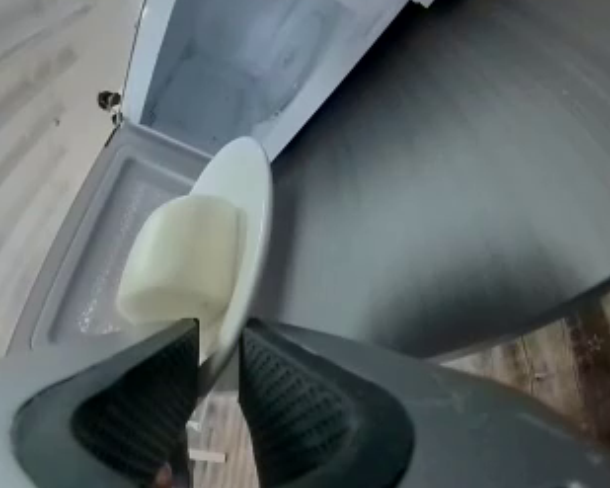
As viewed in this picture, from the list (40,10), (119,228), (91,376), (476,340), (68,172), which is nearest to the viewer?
(91,376)

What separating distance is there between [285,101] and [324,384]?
1.215ft

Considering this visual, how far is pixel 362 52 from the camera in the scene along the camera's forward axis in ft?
0.942

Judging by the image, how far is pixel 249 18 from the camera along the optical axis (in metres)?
0.452

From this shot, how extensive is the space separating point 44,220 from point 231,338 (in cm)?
615.4

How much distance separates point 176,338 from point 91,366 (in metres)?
0.032

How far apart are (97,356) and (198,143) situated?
41.2 cm

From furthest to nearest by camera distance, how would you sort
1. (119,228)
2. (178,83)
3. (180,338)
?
(178,83) → (119,228) → (180,338)

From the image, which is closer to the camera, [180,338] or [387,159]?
[180,338]

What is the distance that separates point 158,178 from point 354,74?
0.300 meters

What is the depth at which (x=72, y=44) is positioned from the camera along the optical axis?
316.3 cm

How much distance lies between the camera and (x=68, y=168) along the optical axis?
4185mm

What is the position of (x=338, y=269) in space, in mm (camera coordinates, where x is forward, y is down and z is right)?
(267, 22, 29)

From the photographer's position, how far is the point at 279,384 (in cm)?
9.5

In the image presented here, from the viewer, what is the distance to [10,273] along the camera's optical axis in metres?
3.858

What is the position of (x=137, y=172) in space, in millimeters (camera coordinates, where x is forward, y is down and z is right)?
(357, -92, -229)

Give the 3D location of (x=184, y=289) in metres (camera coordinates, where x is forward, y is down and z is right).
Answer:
(0.113, 0.019, -0.046)

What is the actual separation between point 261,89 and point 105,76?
5320 millimetres

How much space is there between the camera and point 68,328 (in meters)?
0.276

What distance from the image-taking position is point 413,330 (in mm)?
190

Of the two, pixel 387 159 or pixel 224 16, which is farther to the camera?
pixel 224 16

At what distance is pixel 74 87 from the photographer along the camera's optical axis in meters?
3.627

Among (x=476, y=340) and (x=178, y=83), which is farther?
(x=178, y=83)
